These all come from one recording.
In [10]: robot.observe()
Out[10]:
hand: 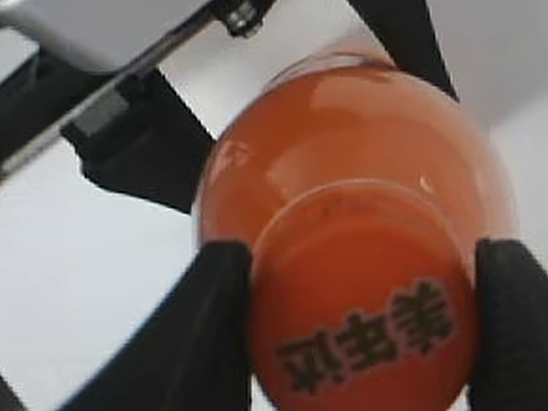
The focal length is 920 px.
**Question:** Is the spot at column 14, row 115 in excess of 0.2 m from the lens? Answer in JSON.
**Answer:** {"result": true}

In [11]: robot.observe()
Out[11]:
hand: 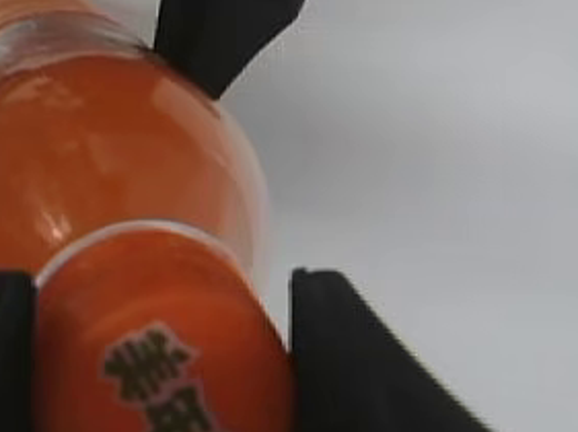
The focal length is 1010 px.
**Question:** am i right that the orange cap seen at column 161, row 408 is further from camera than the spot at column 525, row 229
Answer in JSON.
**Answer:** {"result": false}

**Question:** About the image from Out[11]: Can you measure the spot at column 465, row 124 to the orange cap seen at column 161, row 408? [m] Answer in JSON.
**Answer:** {"result_m": 0.286}

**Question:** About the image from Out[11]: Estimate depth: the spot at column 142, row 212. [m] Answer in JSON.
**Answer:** {"result_m": 0.152}

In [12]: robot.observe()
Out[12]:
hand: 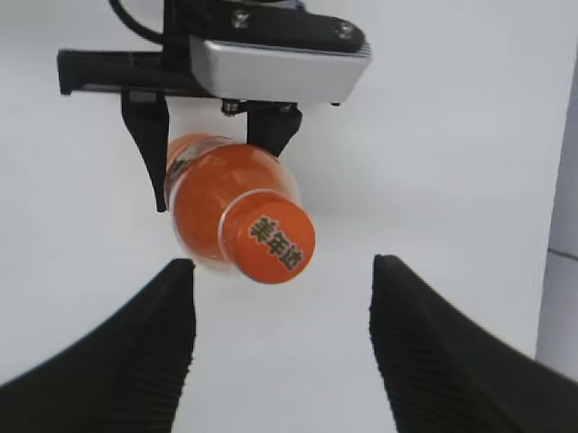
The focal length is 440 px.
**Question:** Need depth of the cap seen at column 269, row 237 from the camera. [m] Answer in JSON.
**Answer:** {"result_m": 0.148}

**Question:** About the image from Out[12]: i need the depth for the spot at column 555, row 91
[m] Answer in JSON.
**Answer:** {"result_m": 0.466}

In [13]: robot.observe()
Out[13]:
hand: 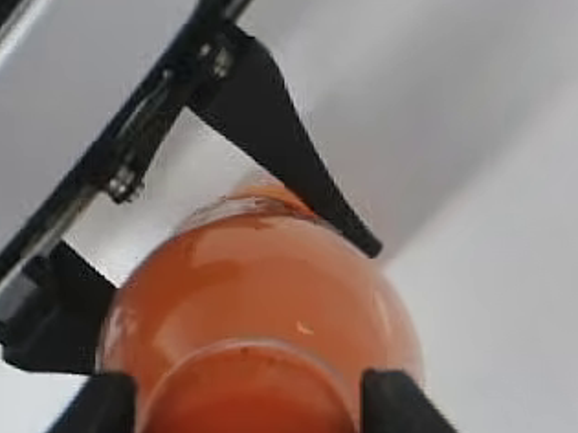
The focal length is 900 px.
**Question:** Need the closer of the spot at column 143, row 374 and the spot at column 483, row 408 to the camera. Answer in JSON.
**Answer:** {"result": "spot at column 143, row 374"}

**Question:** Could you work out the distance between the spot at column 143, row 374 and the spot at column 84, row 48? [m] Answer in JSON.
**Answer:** {"result_m": 0.054}

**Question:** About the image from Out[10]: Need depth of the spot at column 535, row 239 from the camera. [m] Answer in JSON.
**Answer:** {"result_m": 0.346}

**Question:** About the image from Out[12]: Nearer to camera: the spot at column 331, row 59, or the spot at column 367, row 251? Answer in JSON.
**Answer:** {"result": "spot at column 331, row 59"}

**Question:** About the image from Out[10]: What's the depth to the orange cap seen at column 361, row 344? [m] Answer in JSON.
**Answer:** {"result_m": 0.113}

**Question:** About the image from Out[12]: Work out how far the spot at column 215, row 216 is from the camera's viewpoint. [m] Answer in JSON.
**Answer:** {"result_m": 0.166}

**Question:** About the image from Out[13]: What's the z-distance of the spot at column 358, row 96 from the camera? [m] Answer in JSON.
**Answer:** {"result_m": 0.339}

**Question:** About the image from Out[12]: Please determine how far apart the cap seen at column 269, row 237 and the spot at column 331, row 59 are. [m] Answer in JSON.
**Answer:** {"result_m": 0.082}

